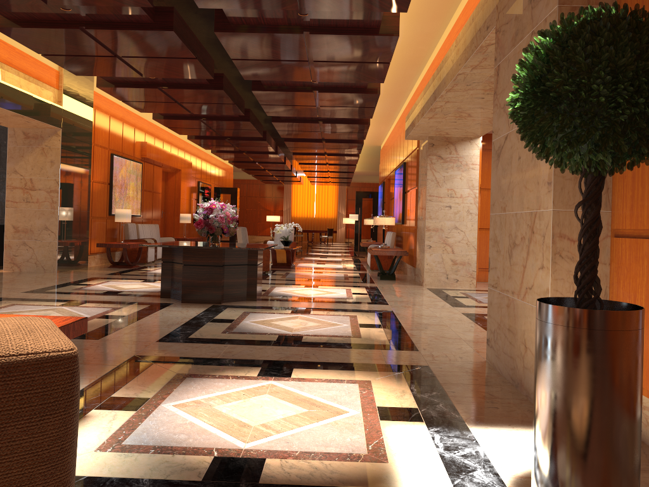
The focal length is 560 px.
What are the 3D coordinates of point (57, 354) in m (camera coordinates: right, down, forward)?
(-0.25, 0.13, 0.53)

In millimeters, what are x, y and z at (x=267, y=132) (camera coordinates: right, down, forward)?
(-1569, -2410, 15358)

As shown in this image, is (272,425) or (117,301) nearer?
(272,425)

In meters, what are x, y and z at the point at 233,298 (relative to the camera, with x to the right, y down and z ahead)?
(-1.21, 1.03, 7.48)

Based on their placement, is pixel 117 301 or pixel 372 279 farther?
pixel 372 279

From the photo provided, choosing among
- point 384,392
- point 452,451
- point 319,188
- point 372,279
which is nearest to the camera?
point 452,451

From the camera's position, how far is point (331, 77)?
8.42 m

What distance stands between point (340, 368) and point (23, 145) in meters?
9.12

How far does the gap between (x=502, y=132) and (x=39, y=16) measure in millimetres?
5412

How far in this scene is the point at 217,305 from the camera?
7097 mm

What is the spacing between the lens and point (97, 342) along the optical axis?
15.8 ft

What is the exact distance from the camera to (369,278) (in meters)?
11.5

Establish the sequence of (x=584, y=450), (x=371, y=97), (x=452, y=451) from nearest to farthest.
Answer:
(x=584, y=450)
(x=452, y=451)
(x=371, y=97)

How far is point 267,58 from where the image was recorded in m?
7.57

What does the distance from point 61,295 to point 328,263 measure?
873 centimetres

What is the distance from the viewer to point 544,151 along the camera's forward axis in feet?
7.54

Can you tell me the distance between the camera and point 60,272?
1078cm

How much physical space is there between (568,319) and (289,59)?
6217mm

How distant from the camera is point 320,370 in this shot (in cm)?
411

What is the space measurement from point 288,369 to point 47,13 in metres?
5.05

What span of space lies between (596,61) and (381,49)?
5318 mm

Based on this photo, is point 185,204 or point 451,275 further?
point 185,204

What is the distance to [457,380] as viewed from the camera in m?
3.96
